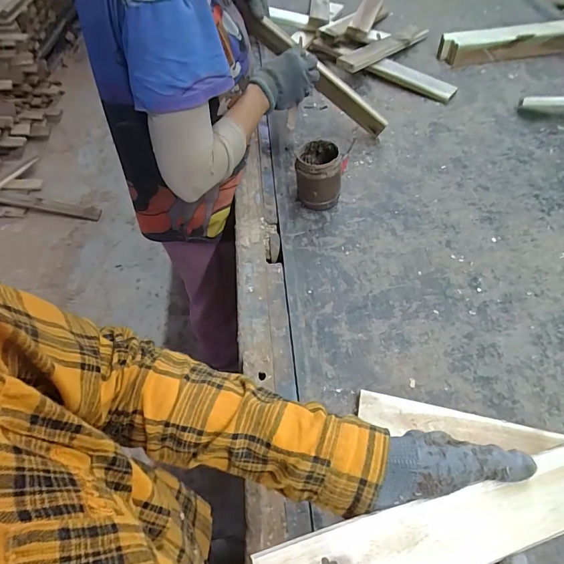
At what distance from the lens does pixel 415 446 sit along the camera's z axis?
27.2cm

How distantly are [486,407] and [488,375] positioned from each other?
0.144 feet

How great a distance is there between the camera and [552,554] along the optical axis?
1.323 ft

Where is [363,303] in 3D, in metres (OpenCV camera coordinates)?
(0.117, 0.030, 0.569)

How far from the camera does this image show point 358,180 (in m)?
0.707

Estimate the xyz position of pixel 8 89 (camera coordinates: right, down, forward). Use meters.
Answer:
(-1.380, -0.972, 1.994)

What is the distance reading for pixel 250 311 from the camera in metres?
0.570

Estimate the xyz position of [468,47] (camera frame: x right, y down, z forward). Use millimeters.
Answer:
(434, -547, 921)

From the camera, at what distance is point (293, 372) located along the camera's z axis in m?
0.513

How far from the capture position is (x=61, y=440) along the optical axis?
0.692 feet

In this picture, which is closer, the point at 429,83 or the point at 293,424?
the point at 293,424

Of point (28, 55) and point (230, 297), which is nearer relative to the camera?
point (230, 297)

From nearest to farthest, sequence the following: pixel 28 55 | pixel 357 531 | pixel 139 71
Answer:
pixel 357 531 < pixel 139 71 < pixel 28 55

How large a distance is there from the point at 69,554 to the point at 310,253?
50.1cm

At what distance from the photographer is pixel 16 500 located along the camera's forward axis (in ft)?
0.519

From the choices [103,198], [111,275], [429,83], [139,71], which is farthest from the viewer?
[103,198]

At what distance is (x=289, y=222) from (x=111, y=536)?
525mm

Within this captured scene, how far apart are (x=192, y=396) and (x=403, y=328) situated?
33.7 cm

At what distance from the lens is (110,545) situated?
179 millimetres

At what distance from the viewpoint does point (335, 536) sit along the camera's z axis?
254 millimetres

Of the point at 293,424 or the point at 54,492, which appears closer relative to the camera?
the point at 54,492

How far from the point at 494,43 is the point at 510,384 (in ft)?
2.667

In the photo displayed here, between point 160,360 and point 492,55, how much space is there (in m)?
1.031
